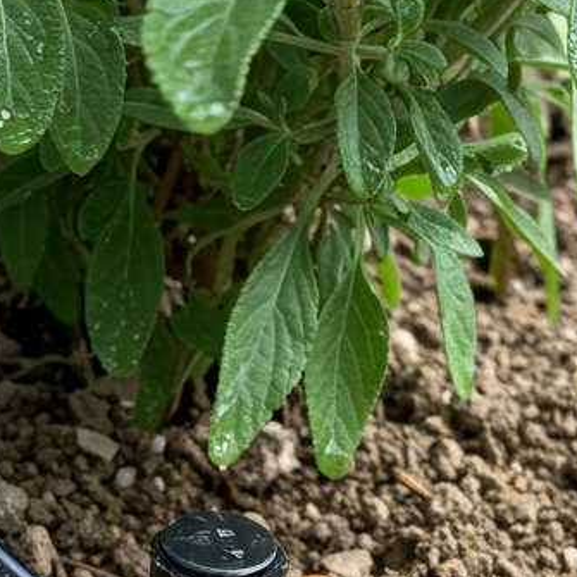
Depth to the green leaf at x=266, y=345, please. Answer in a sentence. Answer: The depth is 455 millimetres.
